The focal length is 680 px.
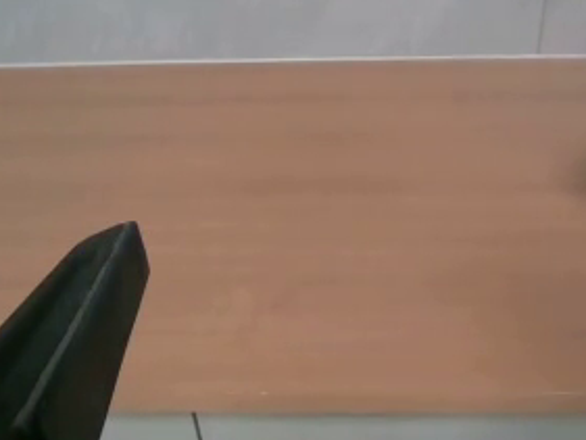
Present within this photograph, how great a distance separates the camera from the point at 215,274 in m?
0.523

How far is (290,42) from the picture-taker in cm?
90.9

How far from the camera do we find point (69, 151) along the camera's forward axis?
0.720m

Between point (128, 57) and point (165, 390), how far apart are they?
2.045 feet

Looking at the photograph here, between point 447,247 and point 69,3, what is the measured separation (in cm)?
62.2

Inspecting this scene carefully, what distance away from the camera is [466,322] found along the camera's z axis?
0.456 meters

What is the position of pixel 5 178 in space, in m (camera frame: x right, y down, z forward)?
(-0.275, -0.039, 0.679)

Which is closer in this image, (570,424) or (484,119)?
(570,424)

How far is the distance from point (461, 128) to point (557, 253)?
236mm

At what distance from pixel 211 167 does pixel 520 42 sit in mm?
468

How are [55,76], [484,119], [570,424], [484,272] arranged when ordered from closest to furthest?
[570,424]
[484,272]
[484,119]
[55,76]

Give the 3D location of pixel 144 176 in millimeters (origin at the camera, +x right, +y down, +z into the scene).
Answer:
(-139, -40, 662)

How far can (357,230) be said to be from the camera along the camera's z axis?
1.841 ft

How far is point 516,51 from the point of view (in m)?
0.890

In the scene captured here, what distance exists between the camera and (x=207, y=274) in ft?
1.719

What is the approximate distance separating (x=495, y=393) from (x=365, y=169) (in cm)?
29.7

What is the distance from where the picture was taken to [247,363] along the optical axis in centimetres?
43.6

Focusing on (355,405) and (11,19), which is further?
(11,19)

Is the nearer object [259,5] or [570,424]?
[570,424]

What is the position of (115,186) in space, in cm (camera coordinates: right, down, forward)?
(-16.3, -3.0, 64.9)

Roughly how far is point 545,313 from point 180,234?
11.67 inches

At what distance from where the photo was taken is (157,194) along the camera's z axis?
2.077ft

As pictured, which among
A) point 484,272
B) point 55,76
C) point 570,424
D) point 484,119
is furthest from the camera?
point 55,76
